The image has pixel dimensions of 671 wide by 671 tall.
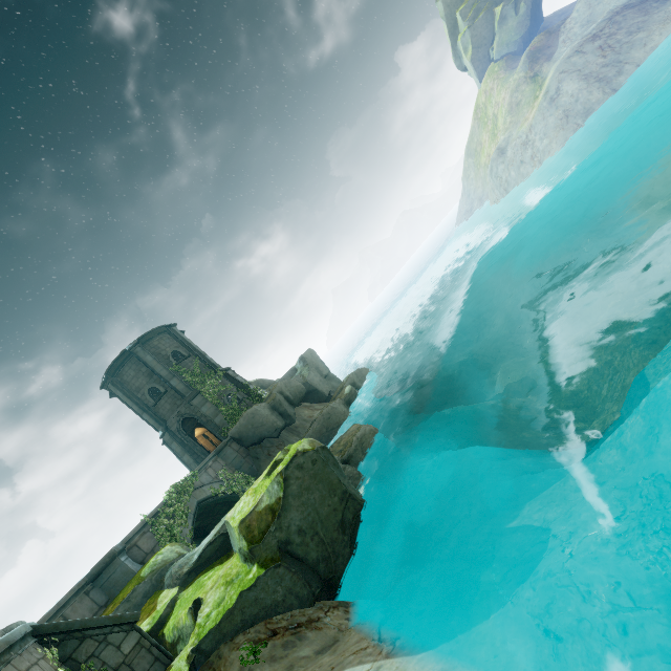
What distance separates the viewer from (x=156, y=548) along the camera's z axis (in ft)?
41.9

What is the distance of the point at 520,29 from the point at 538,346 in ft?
151

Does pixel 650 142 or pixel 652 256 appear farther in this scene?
pixel 650 142

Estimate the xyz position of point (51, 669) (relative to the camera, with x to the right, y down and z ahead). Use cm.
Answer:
(-538, 633, 636)

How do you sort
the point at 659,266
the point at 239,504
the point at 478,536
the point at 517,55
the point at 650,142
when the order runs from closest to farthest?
the point at 478,536, the point at 239,504, the point at 659,266, the point at 650,142, the point at 517,55

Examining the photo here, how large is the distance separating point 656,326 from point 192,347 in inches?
1052

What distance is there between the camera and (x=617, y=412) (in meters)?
12.2

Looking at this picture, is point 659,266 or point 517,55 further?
point 517,55

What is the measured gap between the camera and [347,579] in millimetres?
9070

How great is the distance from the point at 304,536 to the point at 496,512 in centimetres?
436

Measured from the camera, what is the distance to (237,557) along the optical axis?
8352 millimetres

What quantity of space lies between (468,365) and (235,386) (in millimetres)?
19495

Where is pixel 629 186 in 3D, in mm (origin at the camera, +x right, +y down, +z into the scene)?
(18846, -9574, 21500)

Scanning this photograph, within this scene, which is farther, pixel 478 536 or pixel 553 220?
pixel 553 220

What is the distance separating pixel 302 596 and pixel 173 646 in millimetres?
3572

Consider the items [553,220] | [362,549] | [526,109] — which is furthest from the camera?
[526,109]

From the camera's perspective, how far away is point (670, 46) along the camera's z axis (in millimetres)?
21750

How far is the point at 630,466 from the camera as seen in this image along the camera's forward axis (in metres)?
5.29

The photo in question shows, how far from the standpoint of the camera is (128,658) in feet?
24.1

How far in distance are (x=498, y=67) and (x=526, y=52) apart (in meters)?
15.5

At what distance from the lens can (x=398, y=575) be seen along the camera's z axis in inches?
326

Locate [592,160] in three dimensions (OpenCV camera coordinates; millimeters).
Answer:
(18293, -12406, 23844)

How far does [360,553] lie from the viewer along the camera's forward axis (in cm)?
974
